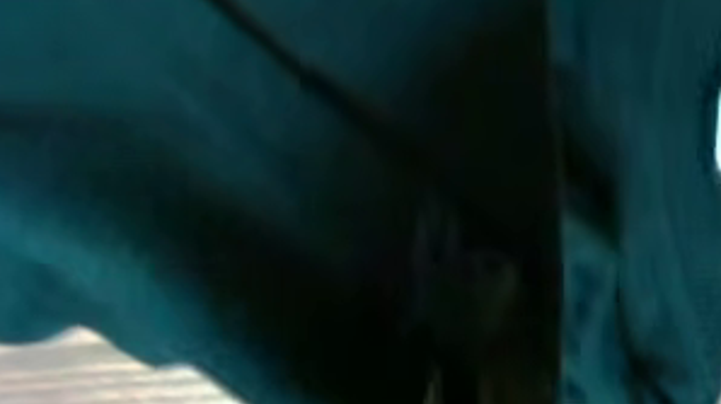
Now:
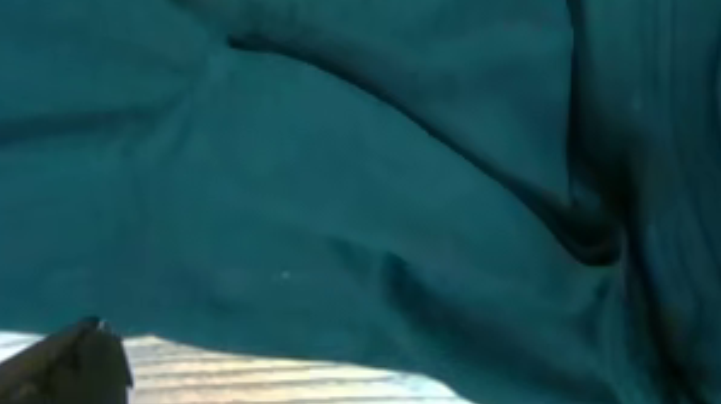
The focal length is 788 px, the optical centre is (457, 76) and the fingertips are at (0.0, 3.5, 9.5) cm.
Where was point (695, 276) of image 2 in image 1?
[662, 282]
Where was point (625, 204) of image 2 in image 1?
[607, 214]
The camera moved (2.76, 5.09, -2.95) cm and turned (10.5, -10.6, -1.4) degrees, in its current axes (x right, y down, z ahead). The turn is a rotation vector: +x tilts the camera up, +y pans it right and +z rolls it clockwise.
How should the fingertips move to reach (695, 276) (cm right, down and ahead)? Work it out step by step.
Same point in image 1: (662, 282)
Lens distortion: small
Without the rotation = (662, 282) rotated by (-10.5, 10.6, 1.4) degrees = (842, 476)
Disparity in y = 476 - 276 = 200 px
Pixels from centre = 476 - 76 = 400 px
Depth = (focal length * move down - pixels from centre * move ahead) / disparity = (788 * 5.09 - 400 * (-2.95)) / 200 = (4010.92 - (-1180)) / 200 = 5190.92 / 200 = 26.0 cm
Right of the camera = (x - centre x) * depth / focal length = (695 - 457) * 26.0 / 788 = 7.9 cm
Down from the camera = (y - centre y) * depth / focal length = (276 - 76) * 26.0 / 788 = 6.6 cm
From the fingertips = (right, down, depth) - fingertips = (7.9, 6.6, 26.0) - (0.0, 3.5, 9.5) = (7.9, 3.1, 16.5) cm
Between the fingers? no
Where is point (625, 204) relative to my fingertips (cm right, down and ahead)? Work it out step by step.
Same point in image 1: (607, 214)
Lens distortion: small
Without the rotation = (607, 214) rotated by (-10.5, 10.6, 1.4) degrees = (773, 389)
Disparity in y = 389 - 204 = 185 px
Pixels from centre = 389 - 76 = 313 px
Depth = (focal length * move down - pixels from centre * move ahead) / disparity = (788 * 5.09 - 313 * (-2.95)) / 185 = (4010.92 - (-923.35)) / 185 = 4934.27 / 185 = 26.7 cm
Right of the camera = (x - centre x) * depth / focal length = (625 - 457) * 26.7 / 788 = 5.7 cm
Down from the camera = (y - centre y) * depth / focal length = (204 - 76) * 26.7 / 788 = 4.3 cm
From the fingertips = (right, down, depth) - fingertips = (5.7, 4.3, 26.7) - (0.0, 3.5, 9.5) = (5.7, 0.8, 17.2) cm
Between the fingers? no
